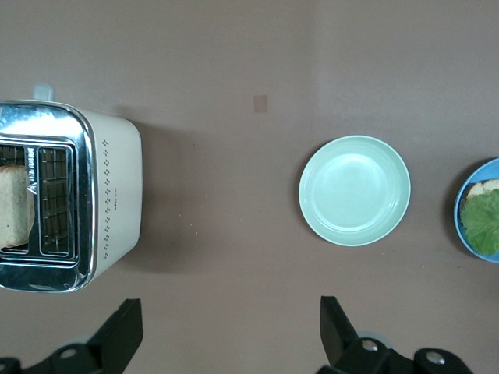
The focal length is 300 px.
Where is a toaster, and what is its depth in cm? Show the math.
Position in the image: (80, 156)
Endpoints: (71, 106), (71, 291)
Size in pixels = 291 - 106 = 185 px
Actual size ~ 23.8 cm
Distance = focal length * actual size / size in pixels = 300 * 23.8 / 185 = 38.6 cm
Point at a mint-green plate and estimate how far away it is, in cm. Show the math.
Position in the image: (354, 194)
Endpoints: (299, 190), (409, 190)
Size in pixels = 409 - 299 = 110 px
Actual size ~ 19.8 cm
Distance = focal length * actual size / size in pixels = 300 * 19.8 / 110 = 54.0 cm
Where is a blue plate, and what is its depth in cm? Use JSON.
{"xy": [487, 171], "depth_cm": 54.3}
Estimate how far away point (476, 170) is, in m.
0.524
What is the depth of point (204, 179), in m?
0.557
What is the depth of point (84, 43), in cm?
52.6
